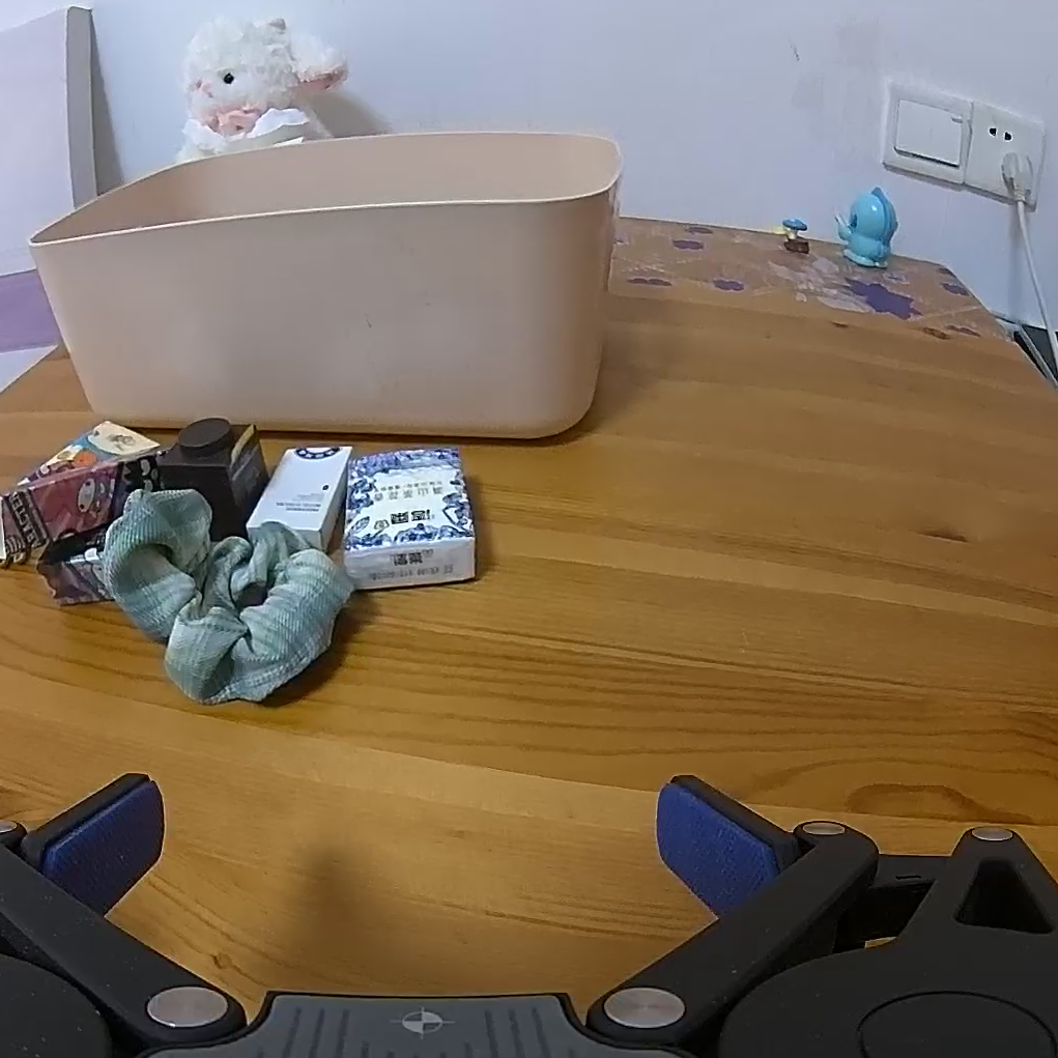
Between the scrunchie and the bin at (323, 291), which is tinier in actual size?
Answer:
the scrunchie
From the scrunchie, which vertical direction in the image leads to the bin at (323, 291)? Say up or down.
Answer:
up
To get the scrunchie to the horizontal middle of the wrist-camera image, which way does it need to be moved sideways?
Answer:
right
